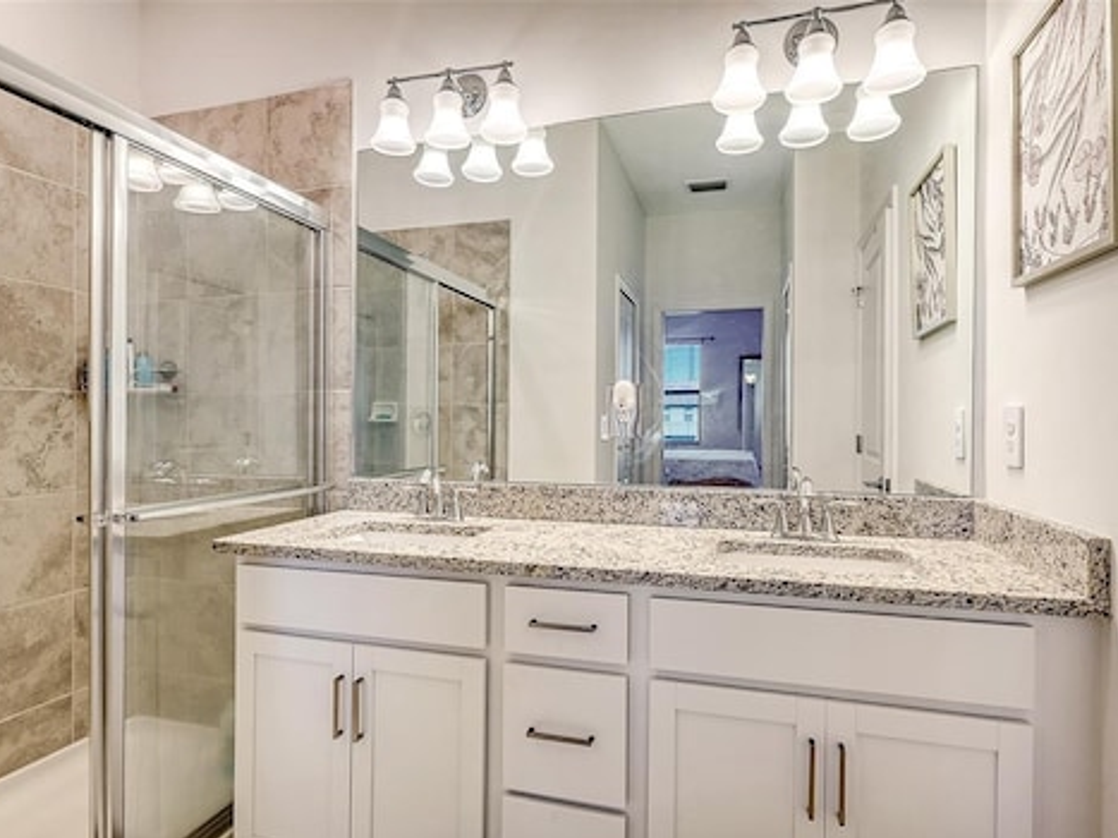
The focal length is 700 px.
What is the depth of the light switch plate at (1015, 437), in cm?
146.0
